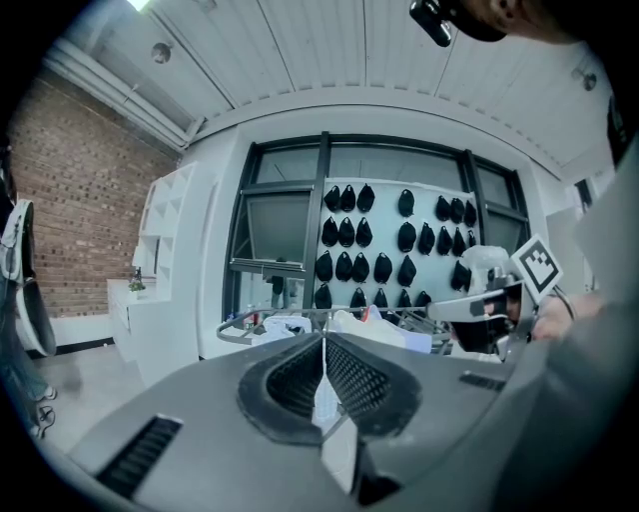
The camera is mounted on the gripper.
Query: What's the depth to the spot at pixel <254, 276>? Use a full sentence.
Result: The image puts the spot at pixel <254, 276> at a depth of 1.64 m.
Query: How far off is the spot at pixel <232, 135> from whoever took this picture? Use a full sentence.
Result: Measured from the camera, the spot at pixel <232, 135> is 1.31 m away.
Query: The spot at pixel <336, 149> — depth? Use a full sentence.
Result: The camera is separated from the spot at pixel <336, 149> by 1.52 m.
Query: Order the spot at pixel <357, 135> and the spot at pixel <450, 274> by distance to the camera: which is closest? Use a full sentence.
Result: Between the spot at pixel <357, 135> and the spot at pixel <450, 274>, the lens is nearest to the spot at pixel <450, 274>.
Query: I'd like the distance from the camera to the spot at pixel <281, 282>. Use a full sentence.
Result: The camera depth at the spot at pixel <281, 282> is 1.58 m.
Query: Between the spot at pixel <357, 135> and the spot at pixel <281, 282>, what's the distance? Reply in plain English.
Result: Straight-line distance, the spot at pixel <357, 135> to the spot at pixel <281, 282>: 1.82 m.
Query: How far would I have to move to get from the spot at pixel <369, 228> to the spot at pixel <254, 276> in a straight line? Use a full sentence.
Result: Measured in 3D, the distance from the spot at pixel <369, 228> to the spot at pixel <254, 276> is 1.35 m.
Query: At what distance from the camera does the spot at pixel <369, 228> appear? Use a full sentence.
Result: The range from the camera to the spot at pixel <369, 228> is 1.30 m.
